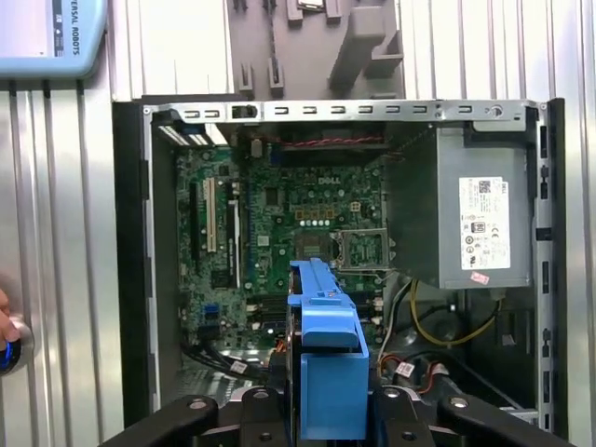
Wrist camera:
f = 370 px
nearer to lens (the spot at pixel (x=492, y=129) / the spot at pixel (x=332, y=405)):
spot at pixel (x=332, y=405)
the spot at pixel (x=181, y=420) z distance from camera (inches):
3.9
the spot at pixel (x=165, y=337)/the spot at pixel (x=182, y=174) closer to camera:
spot at pixel (x=165, y=337)
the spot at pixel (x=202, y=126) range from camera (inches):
11.6
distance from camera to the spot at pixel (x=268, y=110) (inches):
11.2
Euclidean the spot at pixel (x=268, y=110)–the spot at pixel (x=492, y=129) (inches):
7.1
